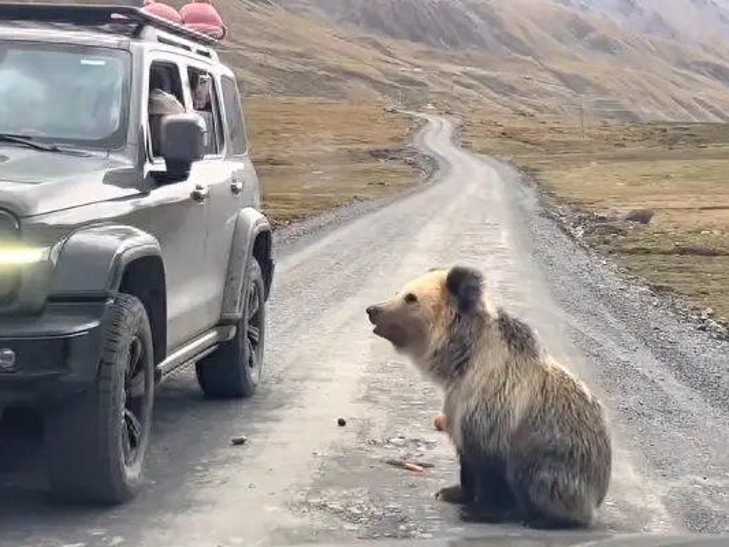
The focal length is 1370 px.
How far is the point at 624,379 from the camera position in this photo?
35.0 ft

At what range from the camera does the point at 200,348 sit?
8.07m

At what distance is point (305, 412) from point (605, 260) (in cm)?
1362

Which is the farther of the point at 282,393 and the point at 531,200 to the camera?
the point at 531,200

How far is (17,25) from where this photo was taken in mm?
7514

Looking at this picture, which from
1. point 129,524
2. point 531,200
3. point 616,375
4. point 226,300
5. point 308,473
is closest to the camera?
point 129,524

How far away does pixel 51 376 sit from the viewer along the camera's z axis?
5.62m

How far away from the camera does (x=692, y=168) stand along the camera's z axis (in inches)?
2419

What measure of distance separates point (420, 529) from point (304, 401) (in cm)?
333

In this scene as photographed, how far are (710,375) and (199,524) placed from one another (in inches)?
240

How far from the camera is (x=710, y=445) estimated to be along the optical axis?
837 centimetres

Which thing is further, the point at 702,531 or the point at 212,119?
the point at 212,119

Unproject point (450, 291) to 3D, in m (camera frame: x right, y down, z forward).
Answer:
(0.41, 0.09, 6.46)

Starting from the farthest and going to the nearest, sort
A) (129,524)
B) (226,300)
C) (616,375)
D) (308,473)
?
(616,375) > (226,300) > (308,473) > (129,524)

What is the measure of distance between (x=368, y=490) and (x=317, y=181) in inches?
1776

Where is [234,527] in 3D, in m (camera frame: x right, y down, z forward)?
(-0.58, 1.13, 6.12)

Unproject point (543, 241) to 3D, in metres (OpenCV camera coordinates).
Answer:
(3.28, -0.59, 24.91)

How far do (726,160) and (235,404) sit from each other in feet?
201

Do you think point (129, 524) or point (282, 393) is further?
point (282, 393)

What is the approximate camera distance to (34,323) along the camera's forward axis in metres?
5.67

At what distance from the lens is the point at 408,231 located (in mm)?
26721

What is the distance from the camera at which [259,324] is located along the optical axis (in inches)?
388

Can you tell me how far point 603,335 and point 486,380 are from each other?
704cm
